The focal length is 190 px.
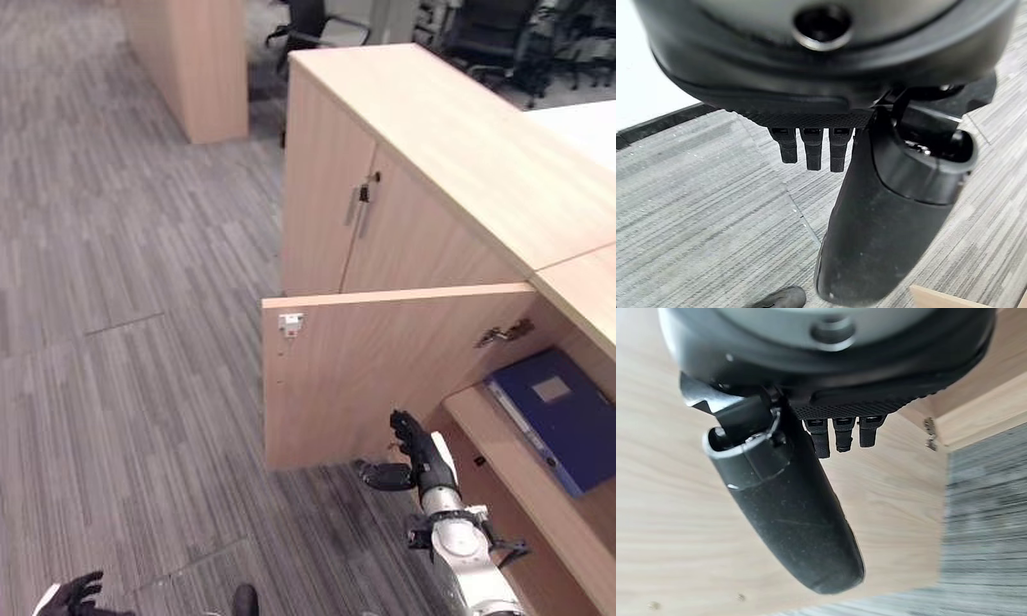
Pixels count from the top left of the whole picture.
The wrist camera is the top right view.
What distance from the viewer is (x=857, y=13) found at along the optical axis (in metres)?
0.043

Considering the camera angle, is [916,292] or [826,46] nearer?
[826,46]

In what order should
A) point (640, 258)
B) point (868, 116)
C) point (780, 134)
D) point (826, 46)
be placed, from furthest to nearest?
point (640, 258), point (780, 134), point (868, 116), point (826, 46)

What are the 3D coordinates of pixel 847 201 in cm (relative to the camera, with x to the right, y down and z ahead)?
(0.6, 1.5, 7.2)

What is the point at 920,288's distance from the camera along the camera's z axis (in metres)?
0.555

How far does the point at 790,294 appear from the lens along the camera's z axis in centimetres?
53.3

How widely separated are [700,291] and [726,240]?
0.125m

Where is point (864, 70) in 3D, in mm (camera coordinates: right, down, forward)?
(9, -23, 50)

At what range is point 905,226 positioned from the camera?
0.065 m

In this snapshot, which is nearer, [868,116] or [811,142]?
[868,116]

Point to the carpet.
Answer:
[693,217]

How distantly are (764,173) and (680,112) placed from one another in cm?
28.8

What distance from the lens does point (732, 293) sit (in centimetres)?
49.6

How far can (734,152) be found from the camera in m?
0.602

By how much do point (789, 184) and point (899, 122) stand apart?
59.0cm

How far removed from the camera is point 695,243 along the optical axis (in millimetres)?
505

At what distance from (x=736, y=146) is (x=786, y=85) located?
2.044ft

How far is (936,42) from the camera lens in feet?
0.148
